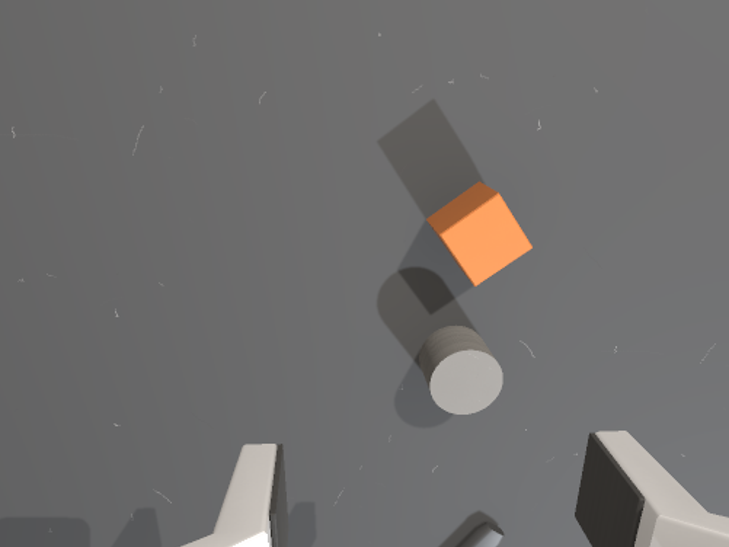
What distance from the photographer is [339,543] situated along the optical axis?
31.2 centimetres

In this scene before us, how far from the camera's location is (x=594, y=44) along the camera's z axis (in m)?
0.237

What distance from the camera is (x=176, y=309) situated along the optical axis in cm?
25.7

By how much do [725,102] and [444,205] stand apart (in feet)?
0.423

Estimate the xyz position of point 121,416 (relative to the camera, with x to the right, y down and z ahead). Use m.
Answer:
(-0.124, 0.074, 0.273)

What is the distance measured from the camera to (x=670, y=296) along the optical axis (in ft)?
0.915

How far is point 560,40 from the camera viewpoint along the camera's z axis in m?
0.235

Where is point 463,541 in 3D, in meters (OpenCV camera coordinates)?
(0.057, 0.157, 0.316)

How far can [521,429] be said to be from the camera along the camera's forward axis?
29.7 centimetres

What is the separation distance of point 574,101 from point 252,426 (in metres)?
0.217

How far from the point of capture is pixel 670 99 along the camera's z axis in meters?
0.248

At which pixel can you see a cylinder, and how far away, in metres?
[460,370], 0.251 metres

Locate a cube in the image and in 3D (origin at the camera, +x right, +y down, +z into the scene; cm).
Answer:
(479, 233), at (4.7, -1.6, 22.9)

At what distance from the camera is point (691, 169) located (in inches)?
10.19

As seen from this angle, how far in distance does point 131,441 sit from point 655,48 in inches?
12.03
